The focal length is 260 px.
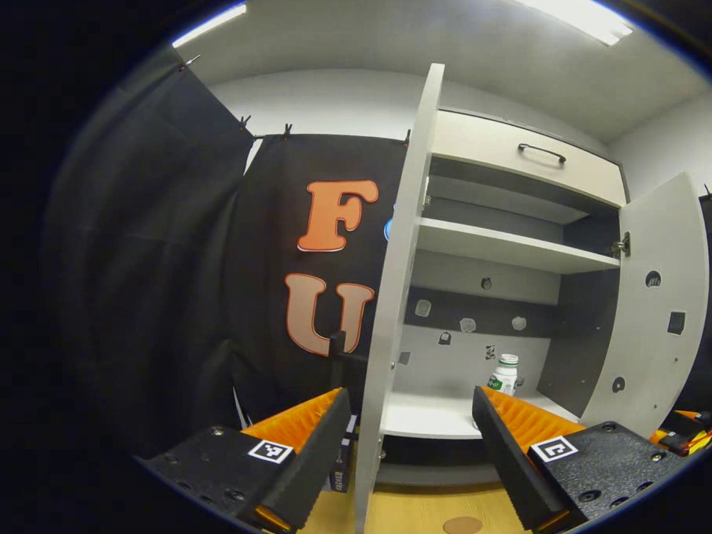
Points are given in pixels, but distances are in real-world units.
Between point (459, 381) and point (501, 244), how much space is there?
0.466 meters

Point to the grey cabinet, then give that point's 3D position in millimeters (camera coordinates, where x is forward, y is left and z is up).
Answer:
(516, 188), at (470, -362, 214)

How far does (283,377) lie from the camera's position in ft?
2.927

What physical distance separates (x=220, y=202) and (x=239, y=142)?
1.139 feet

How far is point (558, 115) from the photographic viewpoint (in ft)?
3.321

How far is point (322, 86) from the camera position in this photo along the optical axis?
1101 millimetres

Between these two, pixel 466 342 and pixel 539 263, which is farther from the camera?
pixel 466 342

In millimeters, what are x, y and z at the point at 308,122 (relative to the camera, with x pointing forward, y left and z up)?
(1075, 292, 824)

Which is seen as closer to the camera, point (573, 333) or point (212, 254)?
point (573, 333)

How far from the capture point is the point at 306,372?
0.873 m

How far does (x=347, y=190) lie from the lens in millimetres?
922

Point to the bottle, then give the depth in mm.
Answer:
[507,375], 355 mm

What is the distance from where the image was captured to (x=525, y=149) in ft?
1.298

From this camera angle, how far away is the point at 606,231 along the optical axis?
0.371 metres

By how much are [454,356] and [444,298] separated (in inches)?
7.62

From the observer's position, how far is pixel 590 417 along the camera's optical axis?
26.3cm

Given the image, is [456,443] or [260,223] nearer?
[456,443]

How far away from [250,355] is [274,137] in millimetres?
1100

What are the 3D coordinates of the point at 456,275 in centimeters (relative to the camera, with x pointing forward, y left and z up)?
(64.1, -27.1, -2.7)
